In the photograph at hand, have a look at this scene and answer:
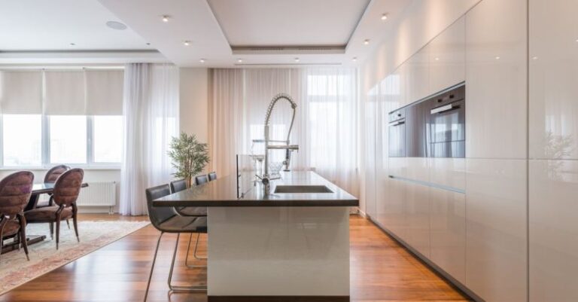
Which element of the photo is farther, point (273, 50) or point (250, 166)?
point (273, 50)

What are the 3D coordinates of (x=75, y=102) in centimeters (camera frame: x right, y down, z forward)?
(-428, -98, 562)

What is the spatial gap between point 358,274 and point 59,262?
120 inches

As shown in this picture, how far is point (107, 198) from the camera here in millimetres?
5523

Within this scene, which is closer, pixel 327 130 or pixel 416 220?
pixel 416 220

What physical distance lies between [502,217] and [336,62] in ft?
12.8

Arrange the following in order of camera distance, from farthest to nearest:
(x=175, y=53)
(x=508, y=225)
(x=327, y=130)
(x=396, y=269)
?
1. (x=327, y=130)
2. (x=175, y=53)
3. (x=396, y=269)
4. (x=508, y=225)

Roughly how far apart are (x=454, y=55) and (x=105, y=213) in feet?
20.5

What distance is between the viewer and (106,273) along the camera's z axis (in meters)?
2.65

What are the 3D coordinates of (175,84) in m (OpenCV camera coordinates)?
(-2.21, -1.29, 5.46)

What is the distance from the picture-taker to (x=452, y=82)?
2215mm

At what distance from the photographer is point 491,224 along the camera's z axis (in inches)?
71.3

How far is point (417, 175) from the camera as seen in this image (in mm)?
2852

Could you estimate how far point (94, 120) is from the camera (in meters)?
5.67

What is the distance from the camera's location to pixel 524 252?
1551mm

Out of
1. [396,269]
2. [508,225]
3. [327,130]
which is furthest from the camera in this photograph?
[327,130]

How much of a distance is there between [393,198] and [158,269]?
276 centimetres

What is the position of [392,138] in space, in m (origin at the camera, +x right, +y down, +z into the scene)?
(1.31, -0.16, 3.55)

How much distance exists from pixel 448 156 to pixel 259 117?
3658 mm

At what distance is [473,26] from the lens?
1968mm

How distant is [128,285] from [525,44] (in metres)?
3.28

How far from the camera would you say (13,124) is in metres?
5.65

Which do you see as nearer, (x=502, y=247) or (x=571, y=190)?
(x=571, y=190)
